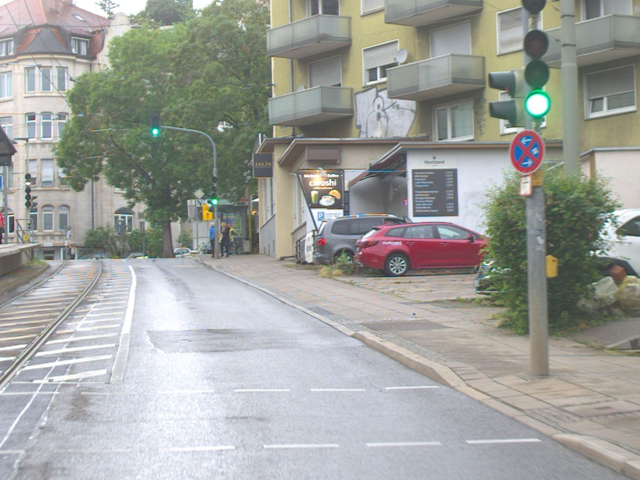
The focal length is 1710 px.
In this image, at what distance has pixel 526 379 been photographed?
1570 cm

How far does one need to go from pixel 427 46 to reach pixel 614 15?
11661 millimetres

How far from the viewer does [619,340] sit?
19933 millimetres

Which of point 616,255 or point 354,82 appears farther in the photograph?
point 354,82

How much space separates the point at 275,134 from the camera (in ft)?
239

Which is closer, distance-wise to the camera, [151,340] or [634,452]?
[634,452]

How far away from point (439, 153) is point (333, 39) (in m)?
12.2

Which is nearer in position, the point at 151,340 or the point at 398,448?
the point at 398,448

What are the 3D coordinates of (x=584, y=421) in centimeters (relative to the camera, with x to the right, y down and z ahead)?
(195, 133, 1259)

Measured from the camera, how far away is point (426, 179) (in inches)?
2190

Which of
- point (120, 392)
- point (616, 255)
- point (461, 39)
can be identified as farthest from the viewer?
point (461, 39)

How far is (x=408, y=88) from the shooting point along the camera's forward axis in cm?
6171

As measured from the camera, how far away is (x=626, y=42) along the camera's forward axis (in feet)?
173

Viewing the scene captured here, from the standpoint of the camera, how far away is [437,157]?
2193 inches

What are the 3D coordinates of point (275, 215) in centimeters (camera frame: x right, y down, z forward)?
(-208, -115, 7928)

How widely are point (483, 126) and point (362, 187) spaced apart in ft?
16.1

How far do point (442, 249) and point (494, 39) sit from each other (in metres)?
16.3

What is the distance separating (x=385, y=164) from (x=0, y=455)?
45.9 m

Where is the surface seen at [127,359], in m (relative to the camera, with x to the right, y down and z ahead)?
(-2.17, 1.34, 19.30)

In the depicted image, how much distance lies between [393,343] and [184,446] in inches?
363

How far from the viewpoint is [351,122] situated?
2660 inches

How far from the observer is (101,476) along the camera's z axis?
1045cm

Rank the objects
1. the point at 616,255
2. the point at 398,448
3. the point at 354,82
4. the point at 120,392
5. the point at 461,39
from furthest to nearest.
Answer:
1. the point at 354,82
2. the point at 461,39
3. the point at 616,255
4. the point at 120,392
5. the point at 398,448
